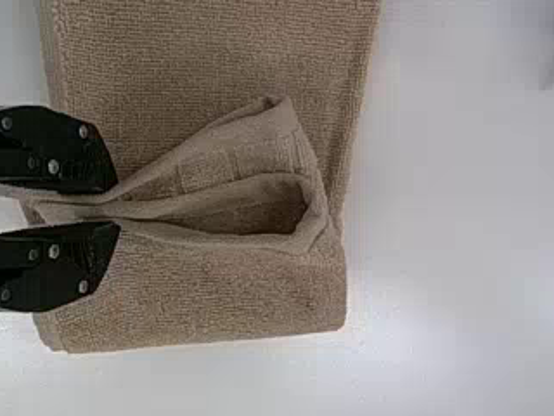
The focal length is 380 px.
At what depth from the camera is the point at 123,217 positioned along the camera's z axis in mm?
200

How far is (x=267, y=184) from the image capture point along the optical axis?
0.221 metres

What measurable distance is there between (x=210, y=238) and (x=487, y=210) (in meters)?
0.206

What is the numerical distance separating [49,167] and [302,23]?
0.485 feet

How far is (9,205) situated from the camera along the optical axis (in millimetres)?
207

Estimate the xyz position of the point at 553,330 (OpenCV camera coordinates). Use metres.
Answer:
(0.239, 0.106, 0.345)

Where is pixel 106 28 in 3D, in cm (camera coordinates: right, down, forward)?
(-8.4, -8.8, 17.6)

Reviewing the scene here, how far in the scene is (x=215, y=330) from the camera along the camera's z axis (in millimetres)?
222

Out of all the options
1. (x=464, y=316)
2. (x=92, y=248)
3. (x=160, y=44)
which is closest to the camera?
(x=92, y=248)

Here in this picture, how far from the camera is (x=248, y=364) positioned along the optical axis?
0.926 ft

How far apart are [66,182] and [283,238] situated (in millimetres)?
125

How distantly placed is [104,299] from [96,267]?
0.053 m

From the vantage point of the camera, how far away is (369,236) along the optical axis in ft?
0.891

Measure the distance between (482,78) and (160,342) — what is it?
0.857 feet

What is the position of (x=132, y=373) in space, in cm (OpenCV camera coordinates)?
(-10.4, 11.9, 26.1)

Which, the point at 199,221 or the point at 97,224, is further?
the point at 199,221

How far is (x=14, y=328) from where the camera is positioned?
0.230 metres

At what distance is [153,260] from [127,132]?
0.243 ft

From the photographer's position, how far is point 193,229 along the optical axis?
21.7 centimetres

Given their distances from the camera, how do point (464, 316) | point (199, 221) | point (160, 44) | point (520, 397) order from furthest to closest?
1. point (520, 397)
2. point (464, 316)
3. point (199, 221)
4. point (160, 44)

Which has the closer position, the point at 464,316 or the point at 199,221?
the point at 199,221

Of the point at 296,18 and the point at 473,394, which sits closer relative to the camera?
the point at 296,18

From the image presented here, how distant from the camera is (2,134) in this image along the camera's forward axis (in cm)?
12.1
